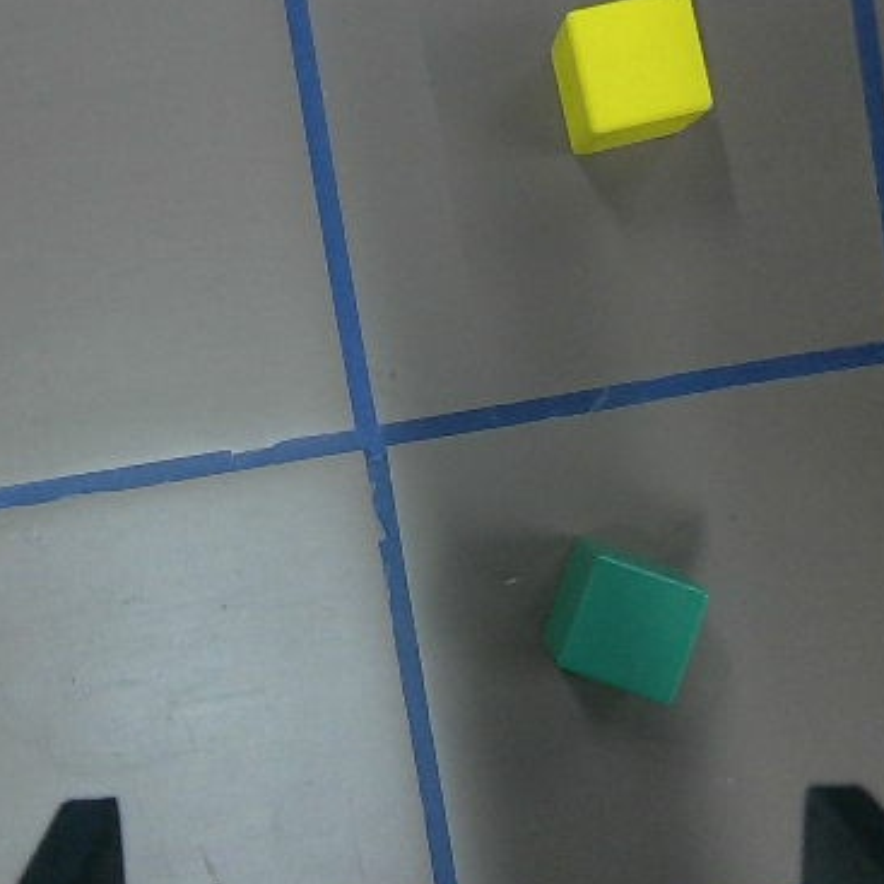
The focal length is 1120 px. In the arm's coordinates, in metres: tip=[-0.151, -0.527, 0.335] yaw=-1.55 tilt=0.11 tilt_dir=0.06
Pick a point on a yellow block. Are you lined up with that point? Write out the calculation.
Yellow block: pixel (632, 73)
Spot straight below the gripper: (407, 544)
Gap right in the image: about 0.091 m
Gap up in the image: about 0.190 m
Image right, in the arm's axes = (cos(yaw), sin(yaw)) = (cos(-1.55), sin(-1.55)) = (0.021, -1.000)
Image up, in the arm's axes = (-sin(yaw), cos(yaw)) = (1.000, 0.021)
Move = gap right * image right + gap up * image up = 0.091 * (0.021, -1.000) + 0.190 * (1.000, 0.021) = (0.192, -0.087) m
Goal = tip + move = (-0.151, -0.527) + (0.192, -0.087) = (0.041, -0.614) m
Length of the move = sqrt(0.192^2 + (-0.087)^2) = 0.211 m
Lined up (within 0.02 m)? 0.211 >= 0.02, so no
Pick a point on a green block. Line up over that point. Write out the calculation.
Green block: pixel (627, 622)
Spot straight below the gripper: (407, 544)
Gap right in the image: about 0.086 m
Gap up in the image: about -0.027 m
Image right, in the arm's axes = (cos(yaw), sin(yaw)) = (cos(-1.55), sin(-1.55)) = (0.021, -1.000)
Image up, in the arm's axes = (-sin(yaw), cos(yaw)) = (1.000, 0.021)
Move = gap right * image right + gap up * image up = 0.086 * (0.021, -1.000) + (-0.027) * (1.000, 0.021) = (-0.025, -0.087) m
Goal = tip + move = (-0.151, -0.527) + (-0.025, -0.087) = (-0.176, -0.614) m
Length of the move = sqrt((-0.025)^2 + (-0.087)^2) = 0.091 m
Already lined up (within 0.02 m)? 0.091 >= 0.02, so no
